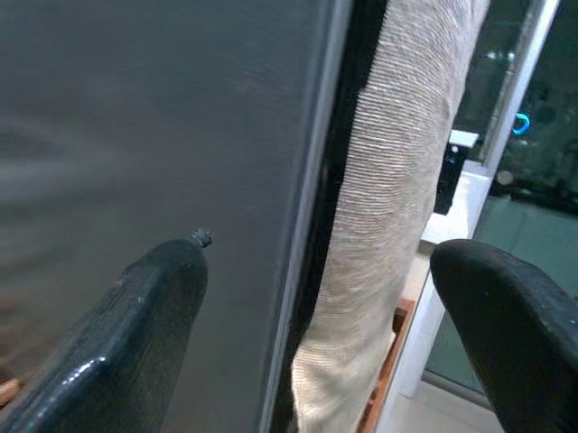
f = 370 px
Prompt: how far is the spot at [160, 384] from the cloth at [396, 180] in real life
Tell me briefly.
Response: I get 5.1 inches.

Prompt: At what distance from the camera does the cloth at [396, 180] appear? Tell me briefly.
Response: It's about 6.6 inches away.

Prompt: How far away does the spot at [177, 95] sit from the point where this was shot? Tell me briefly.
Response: Approximately 6.4 inches.

